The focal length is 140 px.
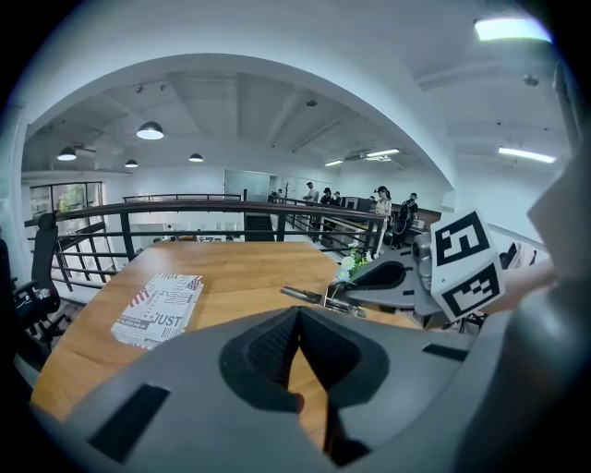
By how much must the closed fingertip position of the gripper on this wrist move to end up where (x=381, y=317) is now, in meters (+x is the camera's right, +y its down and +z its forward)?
(0.244, 0.182, 0.221)

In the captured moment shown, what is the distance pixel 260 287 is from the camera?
1.440 ft

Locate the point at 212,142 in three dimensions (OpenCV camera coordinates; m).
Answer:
(-3.041, -3.485, 4.158)

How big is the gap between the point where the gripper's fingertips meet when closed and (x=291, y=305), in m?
0.306

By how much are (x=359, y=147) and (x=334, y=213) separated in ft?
14.572

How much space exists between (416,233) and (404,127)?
298.2 cm

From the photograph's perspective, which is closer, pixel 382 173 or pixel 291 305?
pixel 291 305

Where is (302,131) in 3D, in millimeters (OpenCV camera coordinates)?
(254, -3458, 3954)

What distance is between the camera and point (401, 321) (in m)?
0.306

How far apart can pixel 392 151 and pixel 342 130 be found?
1.582 metres

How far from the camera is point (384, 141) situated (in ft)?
10.823

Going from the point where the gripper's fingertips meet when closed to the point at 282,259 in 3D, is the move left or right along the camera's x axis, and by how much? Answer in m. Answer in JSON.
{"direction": "left", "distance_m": 0.069}

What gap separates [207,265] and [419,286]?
2.091 feet

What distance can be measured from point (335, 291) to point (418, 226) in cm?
463.3

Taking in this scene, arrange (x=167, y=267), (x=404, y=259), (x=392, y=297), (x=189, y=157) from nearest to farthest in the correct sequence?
(x=392, y=297) < (x=404, y=259) < (x=167, y=267) < (x=189, y=157)

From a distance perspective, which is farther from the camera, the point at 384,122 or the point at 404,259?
the point at 384,122

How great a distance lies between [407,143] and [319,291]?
2.351m

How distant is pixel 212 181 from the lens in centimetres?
495.0

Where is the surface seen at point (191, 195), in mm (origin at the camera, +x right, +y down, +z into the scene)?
(-4184, -1663, 4779)

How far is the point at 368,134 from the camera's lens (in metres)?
3.232

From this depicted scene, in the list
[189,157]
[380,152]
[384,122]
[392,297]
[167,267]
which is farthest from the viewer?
[189,157]

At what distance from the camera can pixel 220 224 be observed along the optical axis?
4950 millimetres

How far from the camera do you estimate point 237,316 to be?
312mm

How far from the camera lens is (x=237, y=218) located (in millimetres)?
5066

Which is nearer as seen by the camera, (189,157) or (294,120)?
(294,120)

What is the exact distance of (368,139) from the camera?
3441 mm

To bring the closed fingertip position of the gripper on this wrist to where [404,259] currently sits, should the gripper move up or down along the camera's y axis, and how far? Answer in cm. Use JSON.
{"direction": "up", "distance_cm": 2.3}
